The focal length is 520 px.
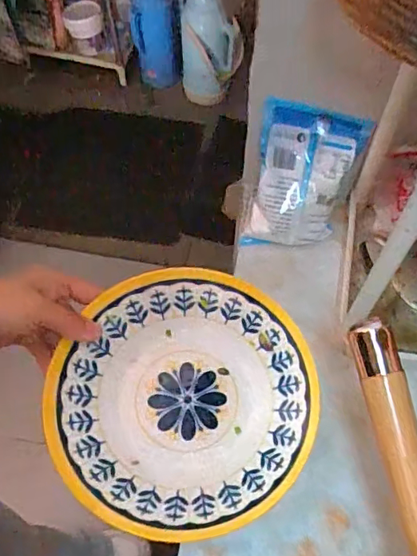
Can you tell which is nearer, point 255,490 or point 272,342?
point 255,490

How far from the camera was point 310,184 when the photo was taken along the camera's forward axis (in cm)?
58.5

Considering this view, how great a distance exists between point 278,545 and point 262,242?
0.331 meters

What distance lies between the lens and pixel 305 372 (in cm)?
39.1

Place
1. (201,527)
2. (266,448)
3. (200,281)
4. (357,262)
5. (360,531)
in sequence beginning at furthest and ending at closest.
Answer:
(357,262), (360,531), (200,281), (266,448), (201,527)

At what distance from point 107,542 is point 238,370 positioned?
0.783 meters

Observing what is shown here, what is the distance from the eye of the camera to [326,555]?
0.463 metres

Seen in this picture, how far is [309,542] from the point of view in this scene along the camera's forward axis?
469 mm

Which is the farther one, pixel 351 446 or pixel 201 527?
pixel 351 446

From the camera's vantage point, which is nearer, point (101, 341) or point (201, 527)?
point (201, 527)

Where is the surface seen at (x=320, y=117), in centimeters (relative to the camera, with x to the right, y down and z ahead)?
(11.9, -16.9, 55.0)

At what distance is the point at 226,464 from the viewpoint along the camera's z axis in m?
0.377

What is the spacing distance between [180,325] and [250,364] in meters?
0.065

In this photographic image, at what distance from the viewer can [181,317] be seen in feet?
1.383

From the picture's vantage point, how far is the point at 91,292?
0.406 meters

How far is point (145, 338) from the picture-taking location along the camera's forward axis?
0.416 m

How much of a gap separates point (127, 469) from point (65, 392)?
0.073 m

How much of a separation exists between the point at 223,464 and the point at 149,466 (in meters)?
0.055

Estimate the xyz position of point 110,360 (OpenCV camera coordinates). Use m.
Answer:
(-0.077, 0.065, 0.407)

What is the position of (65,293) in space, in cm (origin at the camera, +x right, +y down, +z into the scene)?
(-10.9, 1.3, 40.1)

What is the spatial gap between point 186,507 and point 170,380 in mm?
98

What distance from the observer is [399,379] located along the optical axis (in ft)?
1.149

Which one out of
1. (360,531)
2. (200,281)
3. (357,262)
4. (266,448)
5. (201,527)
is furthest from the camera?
(357,262)
